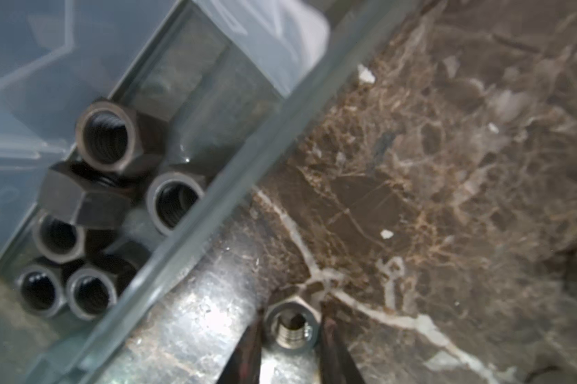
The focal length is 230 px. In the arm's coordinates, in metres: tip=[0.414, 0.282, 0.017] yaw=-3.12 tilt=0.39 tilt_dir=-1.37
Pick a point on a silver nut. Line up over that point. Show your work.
Silver nut: at (291, 326)
Going straight down, the gripper lands at: (290, 336)
Offset right in the image ~ 0.000 m
Offset up in the image ~ 0.003 m
Image right, in the arm's axes = (cos(yaw), sin(yaw)) = (cos(-3.12), sin(-3.12)) = (-1.000, -0.022)
Image up, in the arm's axes = (-sin(yaw), cos(yaw)) = (0.022, -1.000)
Move = offset right * image right + offset up * image up = 0.000 * (-1.000, -0.022) + 0.003 * (0.022, -1.000) = (0.000, -0.003) m
Goal = tip + move = (0.414, 0.282) + (0.000, -0.003) = (0.414, 0.279) m
Length of the move = sqrt(0.000**2 + (-0.003)**2) = 0.003 m
Lined up before moving (within 0.02 m)? 0.003 < 0.02, so yes
